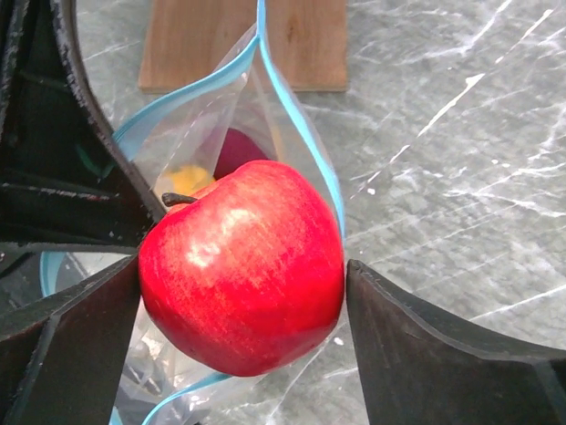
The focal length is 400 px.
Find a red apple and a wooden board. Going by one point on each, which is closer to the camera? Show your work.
Red apple: at (242, 250), depth ≈ 12.2 cm
Wooden board: at (197, 27), depth ≈ 43.9 cm
Compare the depths: 12.2 < 43.9
Answer: red apple
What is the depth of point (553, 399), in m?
0.048
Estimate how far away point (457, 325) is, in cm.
8.5
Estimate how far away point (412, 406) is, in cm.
8.4
